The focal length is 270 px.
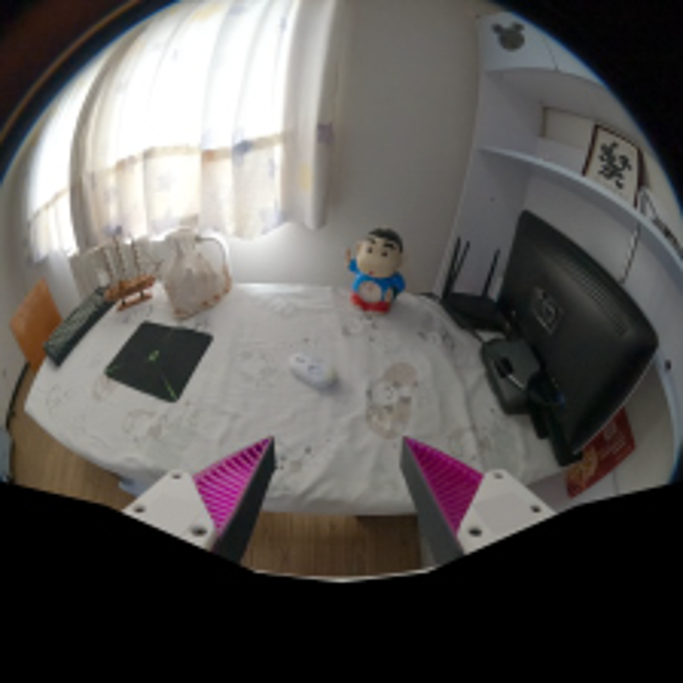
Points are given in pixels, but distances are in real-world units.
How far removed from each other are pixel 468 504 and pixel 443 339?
64.7 cm

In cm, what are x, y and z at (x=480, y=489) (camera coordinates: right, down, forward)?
(5.7, 6.2, 8.7)

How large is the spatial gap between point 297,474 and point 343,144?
0.92m

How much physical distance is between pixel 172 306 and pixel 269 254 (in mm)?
457

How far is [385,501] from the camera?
375 mm

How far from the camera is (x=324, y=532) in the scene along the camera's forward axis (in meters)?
0.94

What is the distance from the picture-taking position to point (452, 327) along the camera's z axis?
72.6cm

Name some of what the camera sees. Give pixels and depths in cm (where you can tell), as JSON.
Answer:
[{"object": "black monitor", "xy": [580, 306]}, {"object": "white cloth", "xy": [260, 413], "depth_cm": 46.6}, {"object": "small pale mouse", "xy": [312, 367], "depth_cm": 54.3}]

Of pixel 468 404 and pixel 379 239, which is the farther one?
pixel 379 239

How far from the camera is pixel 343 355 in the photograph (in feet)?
1.96

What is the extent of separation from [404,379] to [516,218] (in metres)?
0.82

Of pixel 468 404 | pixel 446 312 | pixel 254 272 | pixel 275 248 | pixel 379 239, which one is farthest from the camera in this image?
pixel 254 272

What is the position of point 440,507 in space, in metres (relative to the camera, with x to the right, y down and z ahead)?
(0.038, 0.064, 0.082)

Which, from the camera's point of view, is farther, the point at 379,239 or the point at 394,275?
the point at 394,275

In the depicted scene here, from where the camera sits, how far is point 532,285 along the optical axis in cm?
49.0

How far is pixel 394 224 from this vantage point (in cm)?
89.1

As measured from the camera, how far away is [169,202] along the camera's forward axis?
0.72 meters

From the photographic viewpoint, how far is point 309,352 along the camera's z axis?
0.59 metres
